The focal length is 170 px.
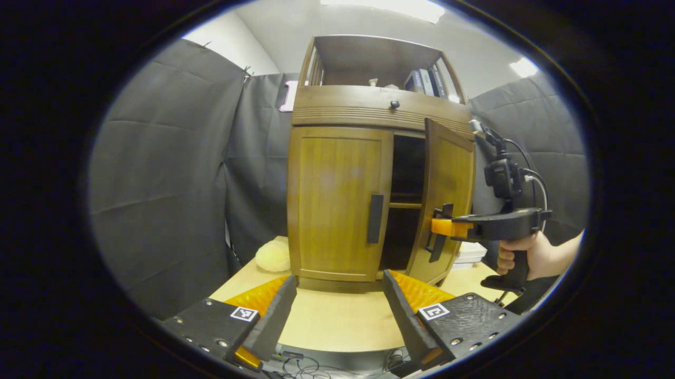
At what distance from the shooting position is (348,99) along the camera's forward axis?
435mm

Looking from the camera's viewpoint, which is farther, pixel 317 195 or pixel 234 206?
pixel 234 206

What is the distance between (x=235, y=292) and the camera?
17.51 inches

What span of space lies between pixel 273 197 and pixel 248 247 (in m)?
0.480

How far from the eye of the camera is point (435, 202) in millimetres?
328

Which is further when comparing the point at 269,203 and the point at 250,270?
the point at 269,203

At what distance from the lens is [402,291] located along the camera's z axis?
0.106 m

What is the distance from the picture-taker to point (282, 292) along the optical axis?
0.368ft

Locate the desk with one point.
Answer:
(337, 321)

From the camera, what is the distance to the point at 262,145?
3.416 feet

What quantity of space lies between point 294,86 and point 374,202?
1.250 m

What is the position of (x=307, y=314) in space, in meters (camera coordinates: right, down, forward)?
(-0.103, 0.485, 0.428)

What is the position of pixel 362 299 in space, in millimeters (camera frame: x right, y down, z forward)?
(100, 478, 522)

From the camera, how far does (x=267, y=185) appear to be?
1.048 meters

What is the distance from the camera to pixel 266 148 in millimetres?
1043

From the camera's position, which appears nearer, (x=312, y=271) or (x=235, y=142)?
(x=312, y=271)

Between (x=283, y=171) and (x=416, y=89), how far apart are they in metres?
0.940

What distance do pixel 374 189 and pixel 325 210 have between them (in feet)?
0.502

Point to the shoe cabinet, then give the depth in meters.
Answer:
[379, 111], 0.431 meters
